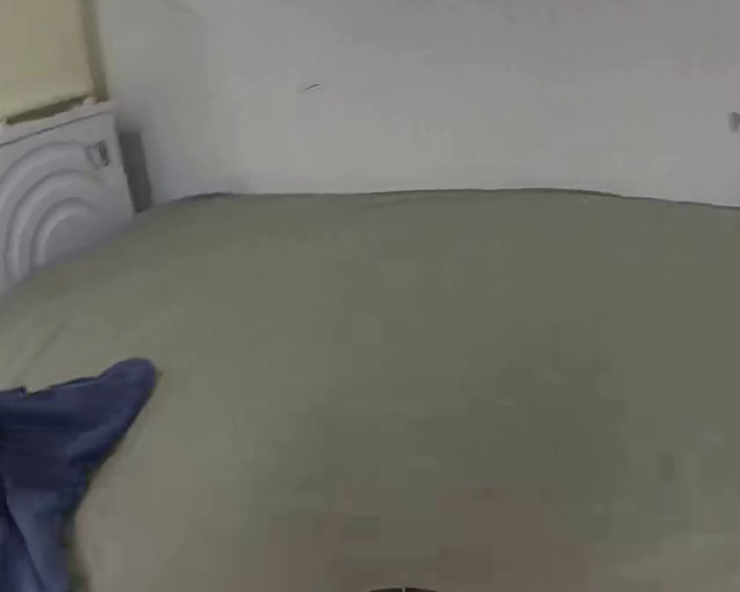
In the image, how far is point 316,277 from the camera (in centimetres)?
69.5

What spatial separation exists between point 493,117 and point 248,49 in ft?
2.10

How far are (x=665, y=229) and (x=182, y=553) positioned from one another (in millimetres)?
822

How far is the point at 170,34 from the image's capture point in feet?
4.07

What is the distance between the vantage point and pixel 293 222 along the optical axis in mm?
1009

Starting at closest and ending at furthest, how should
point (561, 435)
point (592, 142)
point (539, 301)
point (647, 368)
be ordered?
1. point (561, 435)
2. point (647, 368)
3. point (539, 301)
4. point (592, 142)

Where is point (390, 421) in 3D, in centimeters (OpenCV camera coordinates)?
(1.5, 9.6, 38.0)

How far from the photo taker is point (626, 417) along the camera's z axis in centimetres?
33.9

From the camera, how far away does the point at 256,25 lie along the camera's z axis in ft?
3.82

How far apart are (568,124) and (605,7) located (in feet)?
0.92

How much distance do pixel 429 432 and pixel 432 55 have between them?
0.96 meters

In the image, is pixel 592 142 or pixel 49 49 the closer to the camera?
pixel 592 142

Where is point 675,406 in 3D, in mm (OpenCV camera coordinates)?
(241, 81, 342)

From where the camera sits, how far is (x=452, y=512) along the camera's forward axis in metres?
0.29

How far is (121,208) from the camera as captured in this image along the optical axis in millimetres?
1482

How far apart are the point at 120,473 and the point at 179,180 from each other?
1216 millimetres

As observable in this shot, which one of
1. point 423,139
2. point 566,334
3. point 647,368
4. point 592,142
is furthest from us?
point 423,139

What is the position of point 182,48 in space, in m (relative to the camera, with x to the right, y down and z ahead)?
(-0.520, -0.698, 1.249)

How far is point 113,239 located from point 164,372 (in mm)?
822

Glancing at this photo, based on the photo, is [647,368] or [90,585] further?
[647,368]

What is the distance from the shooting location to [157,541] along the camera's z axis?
29.4 centimetres

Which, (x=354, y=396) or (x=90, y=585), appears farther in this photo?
(x=354, y=396)

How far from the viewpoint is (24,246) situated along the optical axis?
1.12 metres
